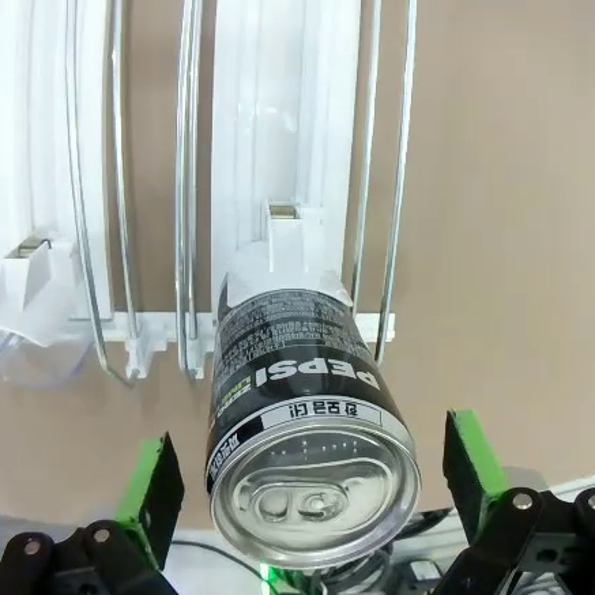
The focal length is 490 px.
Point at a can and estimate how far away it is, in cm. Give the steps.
Position in the image: (312, 475)
Endpoints: (209, 443), (398, 412)
Span in the image = √((398 - 209)² + (443 - 412)²) = 192 px
True span ≈ 5.0 cm
Distance from the camera = focal length × true span / span in the image = 490 × 5.0 / 192 = 12.8 cm
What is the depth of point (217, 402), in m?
0.140
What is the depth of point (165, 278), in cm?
24.2
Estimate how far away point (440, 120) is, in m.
0.229
